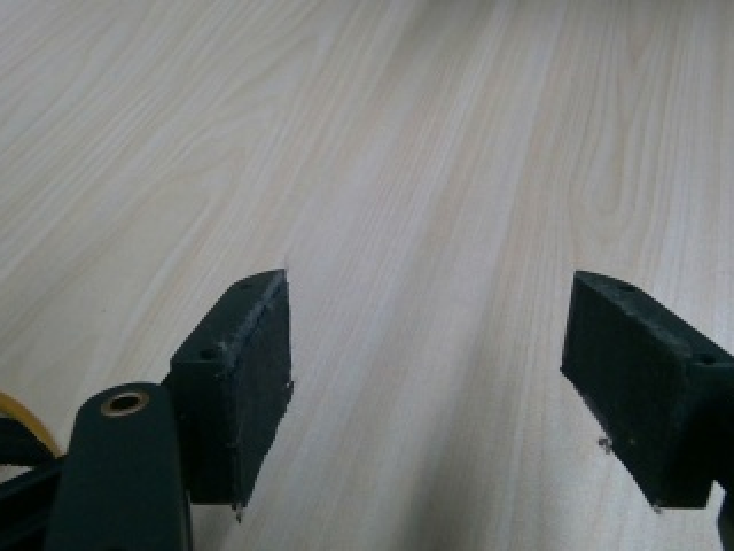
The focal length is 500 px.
Along the camera's viewing axis, the surface at [115, 423] is 0.065 meters out.
The camera sees the surface at [230, 272] at a depth of 0.194 meters.
A string stretched from the surface at [411, 141] to the surface at [3, 260] would measure 0.180 meters.
Along the camera's viewing axis, the surface at [411, 141] is 0.225 meters out.
Between the surface at [471, 60] and the surface at [3, 260], the one more in the foreground is the surface at [3, 260].
The surface at [471, 60] and the surface at [230, 272] are 0.164 meters apart.
The surface at [494, 322] lies at a distance from the surface at [262, 173] of about 0.122 meters.
Measured from the camera, the closer of the surface at [494, 322] and the surface at [262, 173] is the surface at [494, 322].
